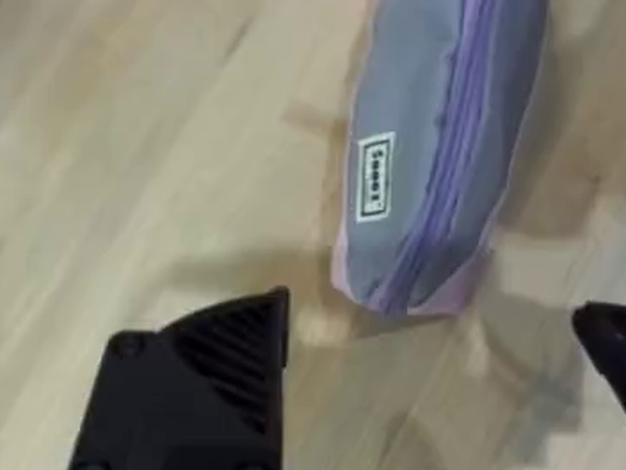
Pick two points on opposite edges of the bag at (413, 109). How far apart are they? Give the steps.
Physical size ≈ 7.7 cm
Edge pixels: (355, 95), (516, 135)
Size in the image = √((516 − 355)² + (135 − 95)²) = 166 px
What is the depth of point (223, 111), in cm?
36.2
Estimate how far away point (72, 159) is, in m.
0.36
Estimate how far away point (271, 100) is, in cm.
36.2
